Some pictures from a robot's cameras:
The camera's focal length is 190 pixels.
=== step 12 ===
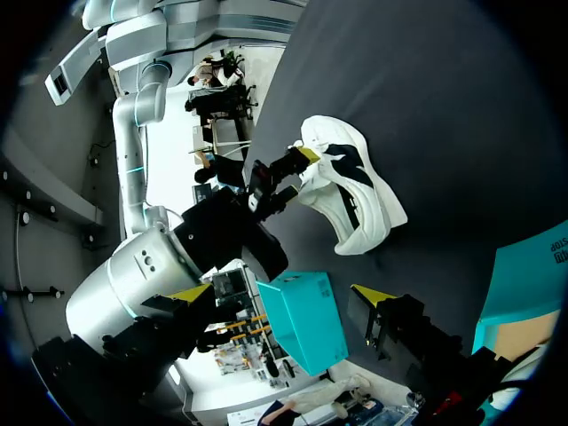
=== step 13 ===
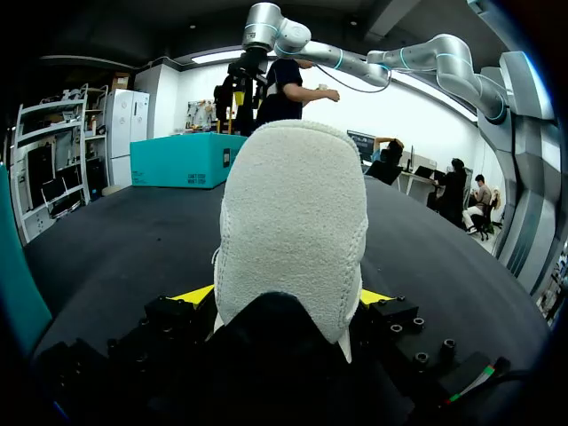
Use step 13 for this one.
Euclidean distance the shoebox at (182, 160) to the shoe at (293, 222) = 45 cm
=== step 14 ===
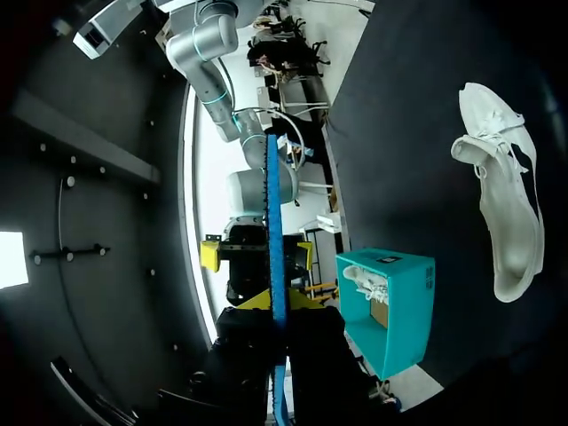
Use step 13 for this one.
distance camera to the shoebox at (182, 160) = 41 cm
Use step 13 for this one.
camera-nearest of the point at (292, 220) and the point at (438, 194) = the point at (292, 220)
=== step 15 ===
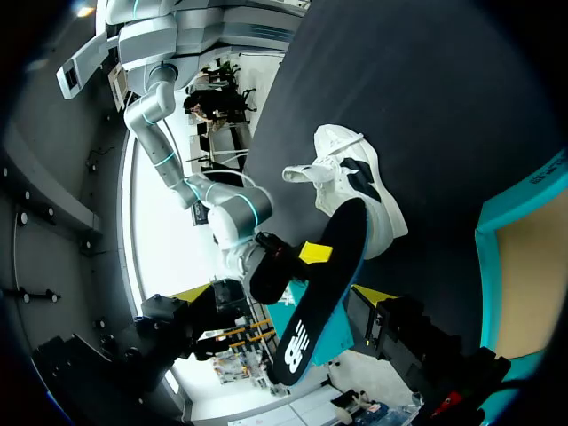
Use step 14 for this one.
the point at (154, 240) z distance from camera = 273 cm
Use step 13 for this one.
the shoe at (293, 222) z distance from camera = 7 cm
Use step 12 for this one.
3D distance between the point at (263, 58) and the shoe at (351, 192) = 312 cm
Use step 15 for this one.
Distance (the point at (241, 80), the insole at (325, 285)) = 435 cm
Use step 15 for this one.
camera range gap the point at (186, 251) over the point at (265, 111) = 223 cm
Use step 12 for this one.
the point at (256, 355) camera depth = 267 cm
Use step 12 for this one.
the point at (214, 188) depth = 317 cm
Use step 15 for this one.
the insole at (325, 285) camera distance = 20 cm
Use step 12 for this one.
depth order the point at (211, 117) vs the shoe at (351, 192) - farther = the point at (211, 117)
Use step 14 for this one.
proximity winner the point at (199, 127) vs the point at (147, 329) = the point at (147, 329)
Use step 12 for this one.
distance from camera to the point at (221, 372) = 241 cm
